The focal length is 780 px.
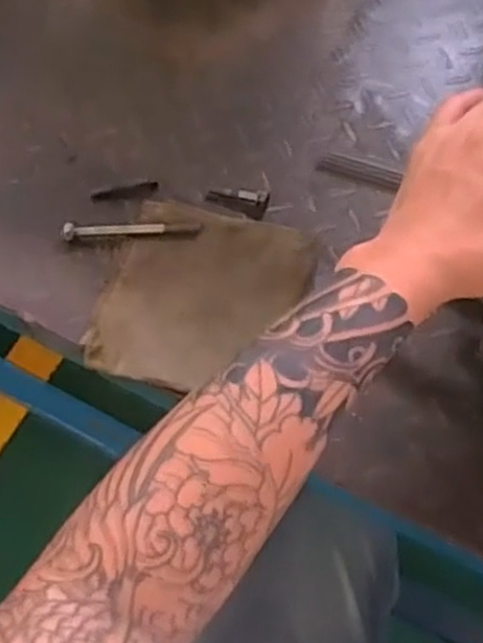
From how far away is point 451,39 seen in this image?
2.270 feet

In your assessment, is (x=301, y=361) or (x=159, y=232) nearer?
(x=301, y=361)

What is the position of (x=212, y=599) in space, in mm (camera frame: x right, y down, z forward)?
(-12, 125, 359)

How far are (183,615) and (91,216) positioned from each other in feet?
1.116

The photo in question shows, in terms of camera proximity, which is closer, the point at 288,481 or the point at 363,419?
the point at 288,481

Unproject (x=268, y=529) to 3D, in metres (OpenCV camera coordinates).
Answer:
(0.013, 0.097, 0.369)

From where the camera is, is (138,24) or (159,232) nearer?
(159,232)

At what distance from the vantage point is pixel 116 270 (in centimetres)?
58.9

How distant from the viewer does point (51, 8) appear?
702 millimetres

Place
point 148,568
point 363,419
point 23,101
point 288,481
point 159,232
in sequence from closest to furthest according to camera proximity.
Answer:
point 148,568 < point 288,481 < point 363,419 < point 159,232 < point 23,101

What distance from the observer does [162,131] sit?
0.638 m

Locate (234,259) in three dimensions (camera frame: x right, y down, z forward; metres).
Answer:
(-0.004, -0.047, 0.577)

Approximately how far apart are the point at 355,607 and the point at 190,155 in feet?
1.317

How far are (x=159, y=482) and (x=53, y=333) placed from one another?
25.1cm

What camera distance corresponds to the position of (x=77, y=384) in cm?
126.3

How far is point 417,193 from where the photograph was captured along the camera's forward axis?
1.399 feet

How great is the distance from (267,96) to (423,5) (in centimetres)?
19.5

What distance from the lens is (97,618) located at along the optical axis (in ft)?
1.068

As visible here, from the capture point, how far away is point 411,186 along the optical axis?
434 millimetres

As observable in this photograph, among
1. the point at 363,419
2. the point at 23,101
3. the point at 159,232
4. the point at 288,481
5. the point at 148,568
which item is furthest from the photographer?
the point at 23,101

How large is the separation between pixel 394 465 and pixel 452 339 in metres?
0.104

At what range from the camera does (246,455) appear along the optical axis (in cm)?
35.8

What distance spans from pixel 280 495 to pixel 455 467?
0.194 m
